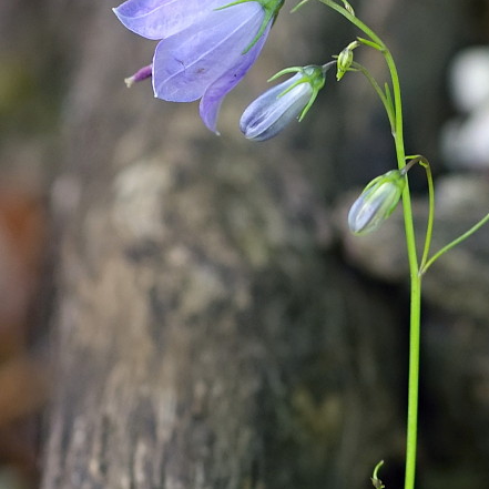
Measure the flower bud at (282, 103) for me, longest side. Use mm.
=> roughly 12 mm
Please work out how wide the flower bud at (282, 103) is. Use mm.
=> roughly 5 mm
